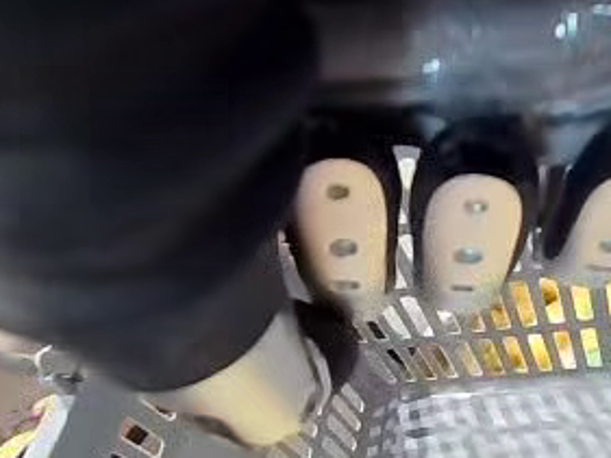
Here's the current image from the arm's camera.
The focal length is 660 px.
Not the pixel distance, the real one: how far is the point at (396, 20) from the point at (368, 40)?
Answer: 0.4cm
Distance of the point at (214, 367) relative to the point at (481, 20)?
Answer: 5.1cm
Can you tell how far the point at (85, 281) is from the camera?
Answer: 6.7cm
